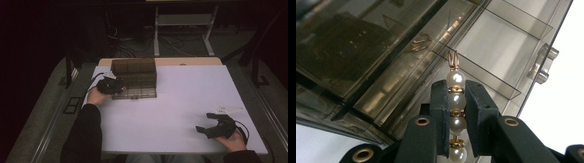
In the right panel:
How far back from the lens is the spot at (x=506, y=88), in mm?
About 143 millimeters from the camera.

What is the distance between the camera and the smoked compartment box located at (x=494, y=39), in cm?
Estimated at 16.1 centimeters.

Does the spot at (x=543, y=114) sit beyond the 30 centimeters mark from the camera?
No

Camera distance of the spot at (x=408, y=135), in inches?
About 2.5 inches.

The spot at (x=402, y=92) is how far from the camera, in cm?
It's roughly 13.2 centimeters from the lens.

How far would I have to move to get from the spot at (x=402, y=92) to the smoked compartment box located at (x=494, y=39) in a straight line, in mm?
They're about 97 millimeters apart.

